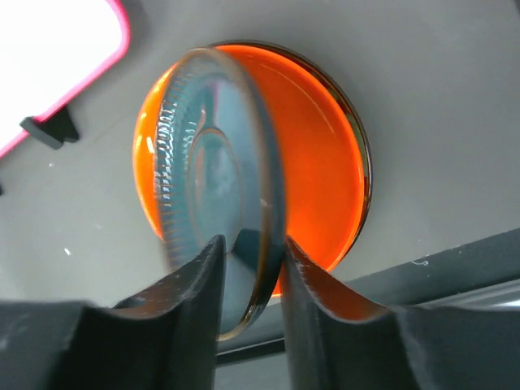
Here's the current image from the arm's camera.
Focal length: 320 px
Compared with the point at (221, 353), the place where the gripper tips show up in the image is higher.
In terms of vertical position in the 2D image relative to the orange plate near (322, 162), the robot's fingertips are further down.
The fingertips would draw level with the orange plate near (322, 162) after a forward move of 43 mm.
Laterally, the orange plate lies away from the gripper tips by 37 mm right.
